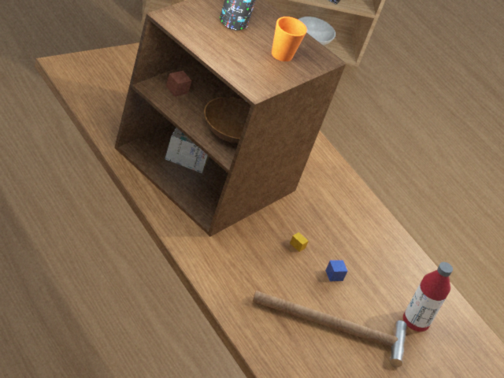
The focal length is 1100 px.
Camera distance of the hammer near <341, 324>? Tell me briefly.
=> 2.32 m or so.
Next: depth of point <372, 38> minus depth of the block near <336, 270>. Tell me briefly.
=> Roughly 2.26 m farther from the camera.
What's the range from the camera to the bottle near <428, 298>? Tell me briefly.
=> Roughly 2.33 m.
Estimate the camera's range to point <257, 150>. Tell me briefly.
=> Roughly 2.32 m.
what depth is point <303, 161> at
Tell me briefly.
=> Close to 2.55 m.
